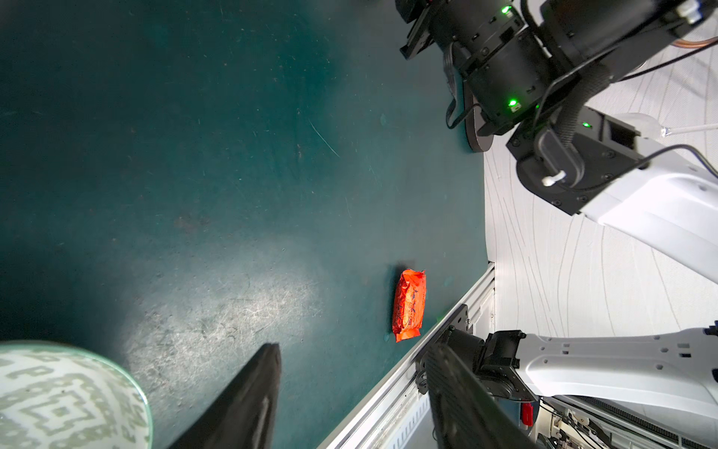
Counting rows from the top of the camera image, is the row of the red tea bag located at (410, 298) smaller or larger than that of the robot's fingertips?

smaller

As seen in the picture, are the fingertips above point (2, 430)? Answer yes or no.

yes

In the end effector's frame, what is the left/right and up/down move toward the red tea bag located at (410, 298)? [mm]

right by 76, down by 162

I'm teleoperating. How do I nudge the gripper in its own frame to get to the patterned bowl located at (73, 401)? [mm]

left by 152, down by 55, forward by 16

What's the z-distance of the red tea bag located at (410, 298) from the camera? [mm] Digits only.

348

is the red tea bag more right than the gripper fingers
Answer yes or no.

yes

